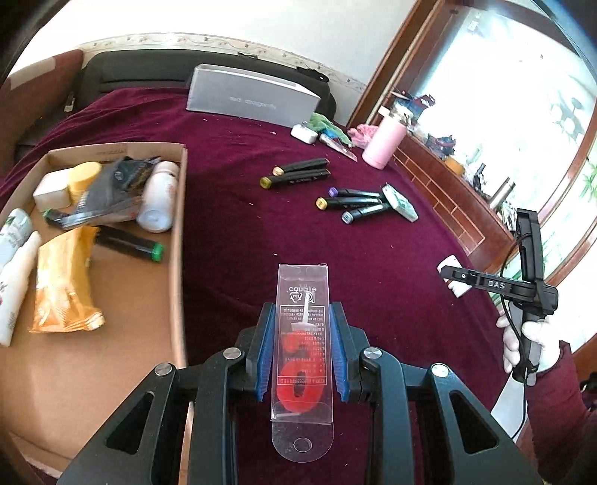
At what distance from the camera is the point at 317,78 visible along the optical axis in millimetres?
1298

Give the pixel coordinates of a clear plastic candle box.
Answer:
(303, 336)

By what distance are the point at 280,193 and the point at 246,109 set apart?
280 millimetres

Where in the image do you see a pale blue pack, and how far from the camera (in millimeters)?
[400,203], 374 millimeters

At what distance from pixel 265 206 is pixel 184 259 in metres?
0.118

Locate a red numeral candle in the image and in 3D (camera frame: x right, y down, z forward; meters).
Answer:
(299,377), at (0.000, 0.056, 0.092)

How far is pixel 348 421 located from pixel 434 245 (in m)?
0.367

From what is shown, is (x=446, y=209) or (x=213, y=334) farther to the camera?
(x=446, y=209)

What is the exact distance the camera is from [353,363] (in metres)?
0.074

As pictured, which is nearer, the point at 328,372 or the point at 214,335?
the point at 328,372

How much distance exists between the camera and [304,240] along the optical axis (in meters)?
0.249

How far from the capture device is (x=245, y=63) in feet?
3.481

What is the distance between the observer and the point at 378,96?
137.2cm

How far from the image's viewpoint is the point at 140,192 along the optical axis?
18.1 centimetres

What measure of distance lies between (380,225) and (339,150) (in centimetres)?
26.0

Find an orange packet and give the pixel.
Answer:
(63, 284)

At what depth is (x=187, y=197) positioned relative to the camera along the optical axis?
0.221 metres

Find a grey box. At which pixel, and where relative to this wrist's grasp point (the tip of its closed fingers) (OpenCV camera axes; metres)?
(254,97), offset (-0.095, -0.363, 0.268)

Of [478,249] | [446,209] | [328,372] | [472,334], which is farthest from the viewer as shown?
[446,209]

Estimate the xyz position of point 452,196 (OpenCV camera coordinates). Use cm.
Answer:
(72.5, -26.4, 88.5)

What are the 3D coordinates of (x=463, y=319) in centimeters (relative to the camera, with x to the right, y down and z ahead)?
(25.2, 10.3, 27.5)

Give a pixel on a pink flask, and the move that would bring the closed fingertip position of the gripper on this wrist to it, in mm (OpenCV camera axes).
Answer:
[384,142], offset (212, -307, 362)

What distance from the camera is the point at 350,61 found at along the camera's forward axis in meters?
1.316
